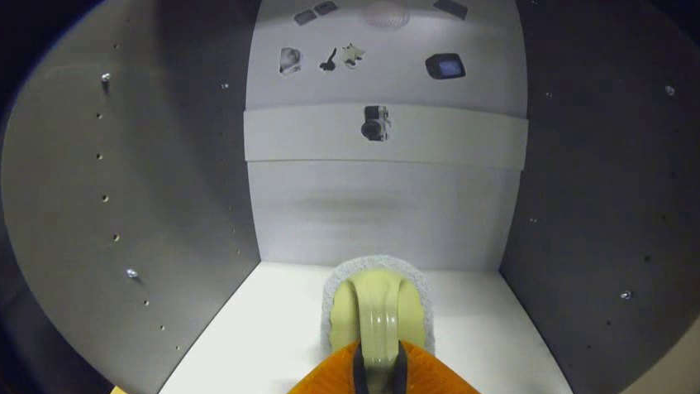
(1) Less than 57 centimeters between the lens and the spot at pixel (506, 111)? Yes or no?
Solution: yes
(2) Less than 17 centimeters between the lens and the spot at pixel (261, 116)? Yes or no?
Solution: no
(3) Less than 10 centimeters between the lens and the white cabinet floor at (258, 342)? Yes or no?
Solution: no
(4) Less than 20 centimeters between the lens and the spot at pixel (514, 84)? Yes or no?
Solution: no
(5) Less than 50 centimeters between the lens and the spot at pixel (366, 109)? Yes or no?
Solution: yes
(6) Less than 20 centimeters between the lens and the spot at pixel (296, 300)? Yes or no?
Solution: no
